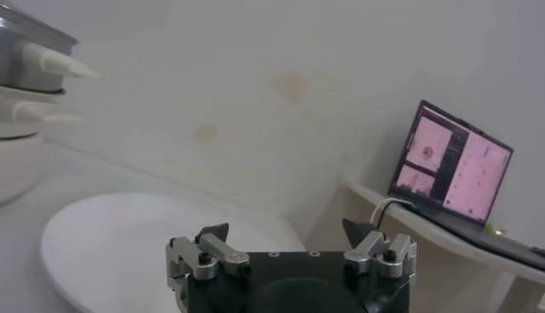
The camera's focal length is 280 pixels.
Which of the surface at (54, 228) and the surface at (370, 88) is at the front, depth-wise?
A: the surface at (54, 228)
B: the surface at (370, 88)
A: the surface at (54, 228)
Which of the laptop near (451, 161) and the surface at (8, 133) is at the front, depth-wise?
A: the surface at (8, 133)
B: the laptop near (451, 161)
A: the surface at (8, 133)
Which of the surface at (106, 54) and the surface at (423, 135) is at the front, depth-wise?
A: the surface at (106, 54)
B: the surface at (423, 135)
A: the surface at (106, 54)
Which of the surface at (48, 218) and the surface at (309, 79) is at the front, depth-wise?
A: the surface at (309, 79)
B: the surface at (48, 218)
B: the surface at (48, 218)
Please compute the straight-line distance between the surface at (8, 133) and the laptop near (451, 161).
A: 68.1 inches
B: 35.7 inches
B: 35.7 inches
